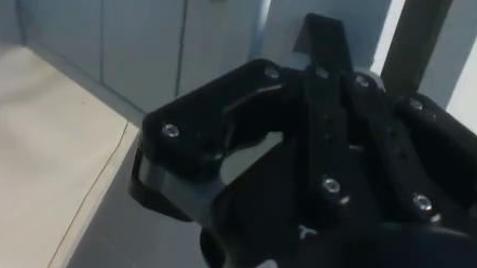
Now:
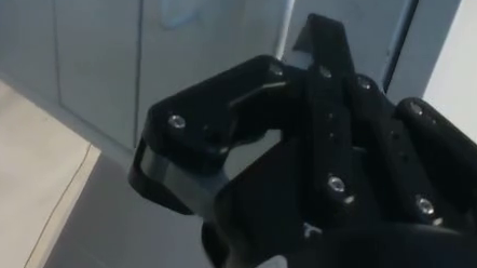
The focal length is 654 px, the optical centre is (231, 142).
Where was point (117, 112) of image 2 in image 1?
[158, 91]
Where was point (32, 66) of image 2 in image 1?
[77, 46]
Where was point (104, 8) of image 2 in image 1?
out of view
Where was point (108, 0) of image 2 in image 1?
out of view
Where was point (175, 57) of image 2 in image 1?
[219, 34]
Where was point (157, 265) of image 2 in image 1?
[182, 263]
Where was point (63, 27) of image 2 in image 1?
[109, 6]
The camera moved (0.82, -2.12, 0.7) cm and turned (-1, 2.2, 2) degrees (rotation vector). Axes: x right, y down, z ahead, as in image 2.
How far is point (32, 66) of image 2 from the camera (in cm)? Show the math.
In image 1: (77, 46)
Lens distortion: small
Without the rotation = (77, 46) rotated by (1, -2.2, -2) degrees = (46, 39)
Parallax in y = 39 - 66 = -27 px
Pixels from centre = 39 - 142 = -103 px
Depth = (focal length × move down - pixels from centre × move ahead) / parallax = (654 × (-2.12) - (-103) × 0.7) / (-27) = (-1386.48 - (-72.1)) / (-27) = -1314.38 / (-27) = 48.7 cm
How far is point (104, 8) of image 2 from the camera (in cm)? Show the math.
In image 1: out of view, so can't triangulate
Estimated depth ≈ 39.4 cm
